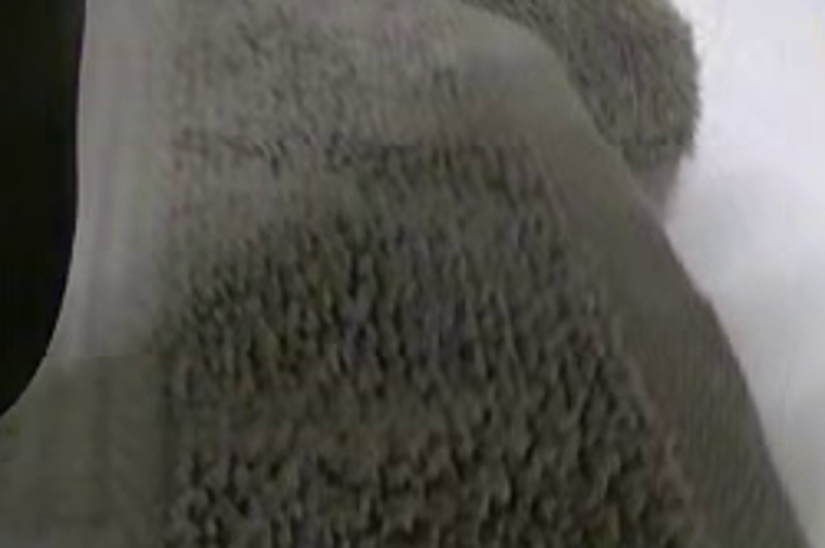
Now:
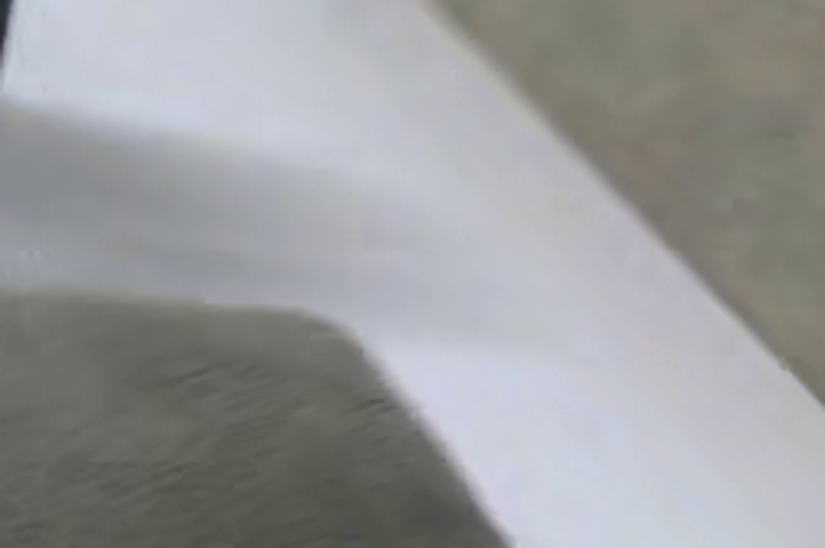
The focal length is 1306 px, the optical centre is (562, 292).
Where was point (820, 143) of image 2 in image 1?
out of view
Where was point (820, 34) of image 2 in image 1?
out of view
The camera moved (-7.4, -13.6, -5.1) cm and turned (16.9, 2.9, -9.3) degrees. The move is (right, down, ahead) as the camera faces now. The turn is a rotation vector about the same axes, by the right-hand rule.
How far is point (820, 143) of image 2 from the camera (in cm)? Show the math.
Match in image 1: out of view, so can't triangulate
Estimated depth ≈ 73.2 cm
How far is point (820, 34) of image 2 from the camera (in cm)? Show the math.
Match in image 1: out of view, so can't triangulate
Estimated depth ≈ 73.7 cm
